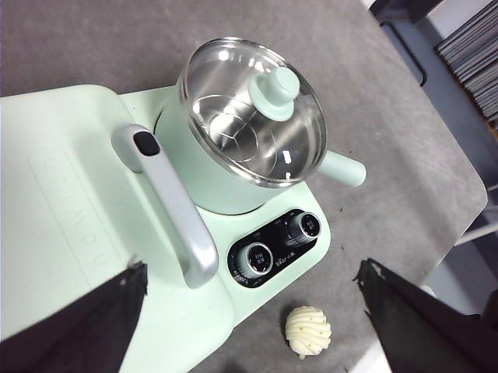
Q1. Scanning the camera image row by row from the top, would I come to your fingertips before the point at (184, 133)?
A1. no

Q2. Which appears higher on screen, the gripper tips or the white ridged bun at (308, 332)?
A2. the gripper tips

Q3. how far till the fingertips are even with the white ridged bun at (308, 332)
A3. 20.9 cm

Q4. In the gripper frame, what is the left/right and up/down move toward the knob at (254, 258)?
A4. left 0.1 cm, then down 11.6 cm

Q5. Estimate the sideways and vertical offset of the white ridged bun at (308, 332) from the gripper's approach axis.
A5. right 5.9 cm, then down 22.0 cm

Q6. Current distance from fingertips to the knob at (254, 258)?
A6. 22.7 cm

